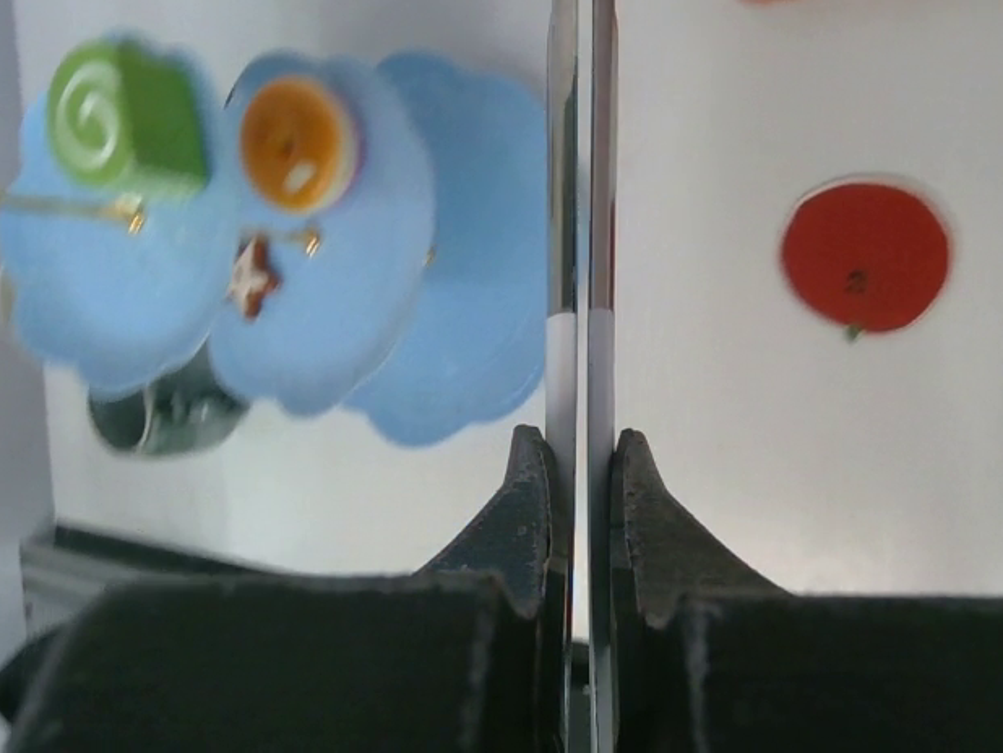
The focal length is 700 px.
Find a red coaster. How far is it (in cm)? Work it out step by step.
Position in the image: (865, 242)
Edge pixels: (800, 206), (933, 300)
Apparent size = √((933 - 800)² + (300 - 206)²) = 163 px
True size ≈ 8.3 cm
Depth = focal length · true size / apparent size = 700 · 8.3 / 163 = 35.6 cm
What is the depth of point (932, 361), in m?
0.356
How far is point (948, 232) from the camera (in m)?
0.348
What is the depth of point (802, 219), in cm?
37.7
